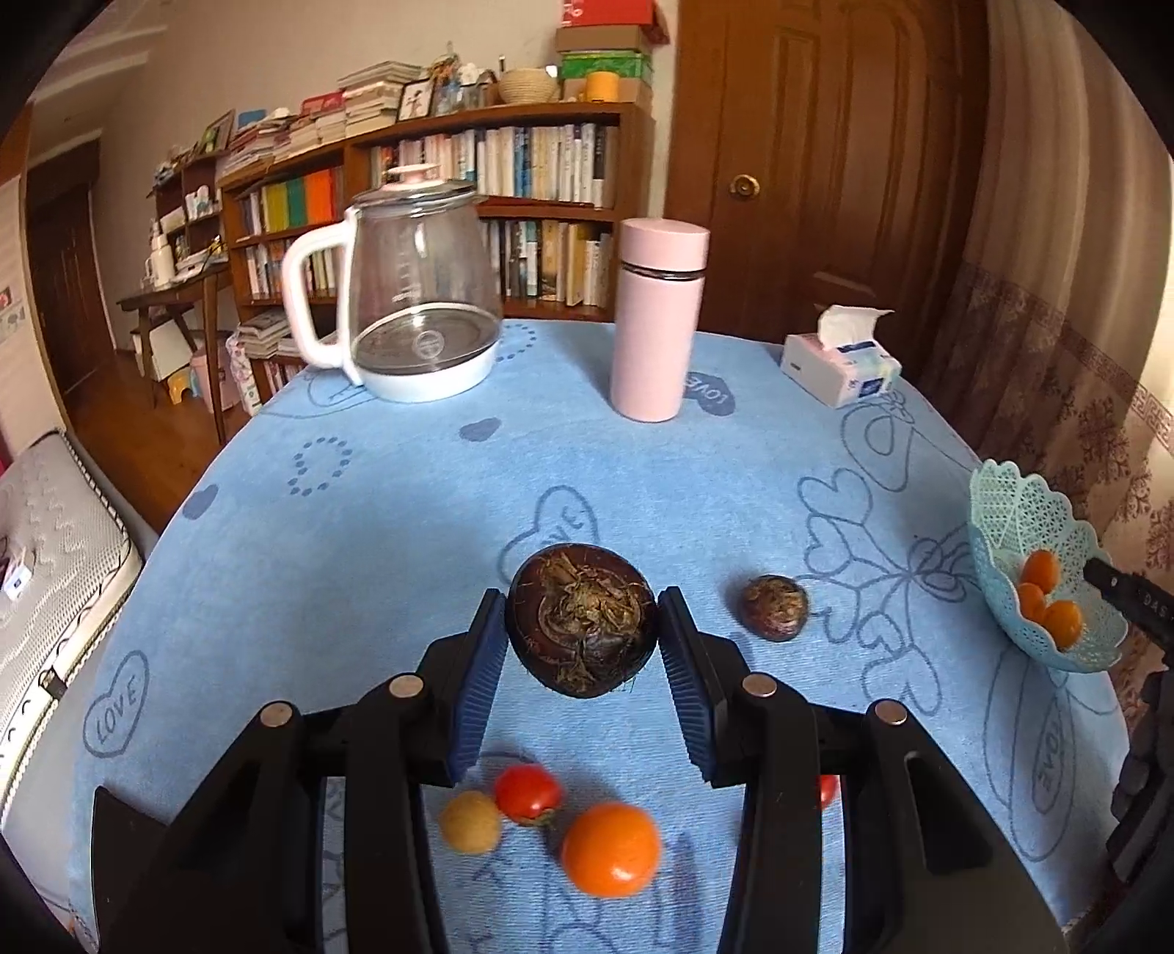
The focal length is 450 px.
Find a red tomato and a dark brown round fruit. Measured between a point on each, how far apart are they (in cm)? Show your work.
Red tomato: pixel (528, 793), depth ≈ 14.3 cm
Dark brown round fruit: pixel (581, 621), depth ≈ 10.5 cm
Offset in the image plane ≈ 8.9 cm
Depth offset = 14.3 - 10.5 = 3.8 cm
Distance = √(offset in the image plane² + depth offset²) = √(8.9² + 3.8²) = 9.7 cm
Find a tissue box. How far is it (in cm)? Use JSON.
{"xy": [840, 364], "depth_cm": 39.5}
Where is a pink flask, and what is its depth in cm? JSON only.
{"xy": [659, 320], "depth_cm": 31.6}
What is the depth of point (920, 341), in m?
0.955
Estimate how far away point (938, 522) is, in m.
0.293
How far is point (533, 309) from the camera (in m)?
1.092
